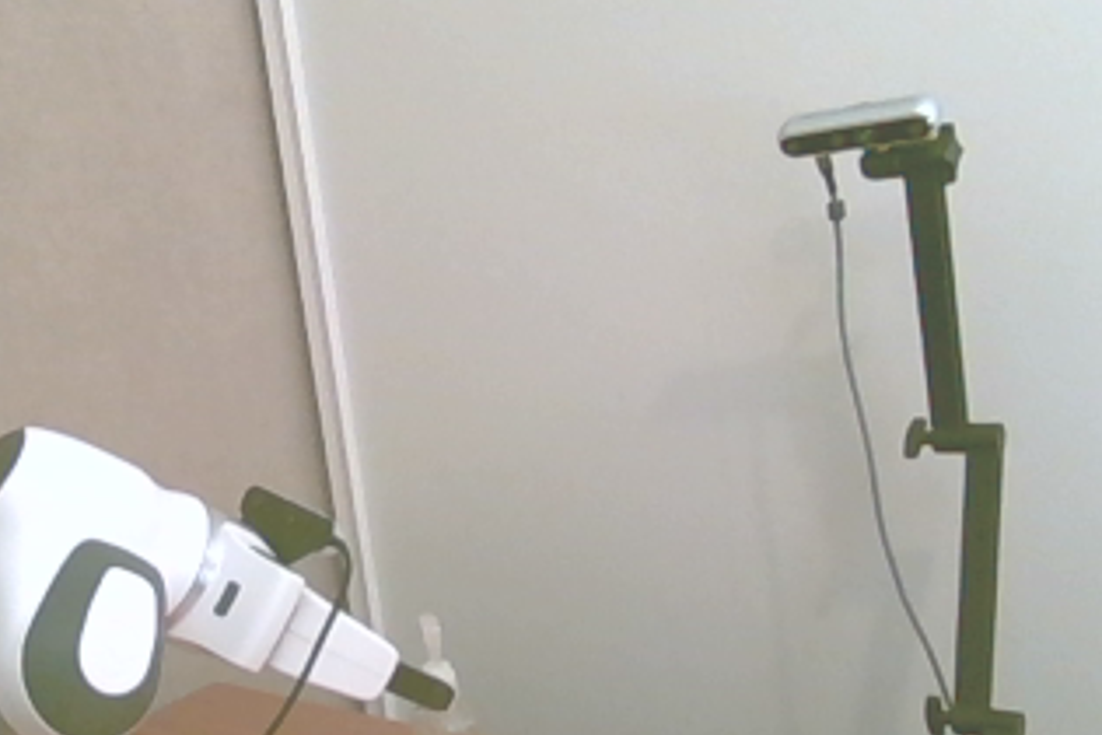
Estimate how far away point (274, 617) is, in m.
0.792
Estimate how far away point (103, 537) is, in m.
0.698
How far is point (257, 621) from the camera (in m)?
0.791
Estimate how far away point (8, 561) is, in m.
0.757
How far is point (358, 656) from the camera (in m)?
0.818
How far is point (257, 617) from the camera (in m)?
0.792
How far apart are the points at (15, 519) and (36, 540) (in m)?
0.018
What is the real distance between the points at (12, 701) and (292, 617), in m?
0.177
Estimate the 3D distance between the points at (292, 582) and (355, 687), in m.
0.078
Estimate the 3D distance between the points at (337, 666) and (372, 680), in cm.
2.7
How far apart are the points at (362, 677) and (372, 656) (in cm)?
1.4
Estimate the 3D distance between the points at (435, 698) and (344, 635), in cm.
13.8
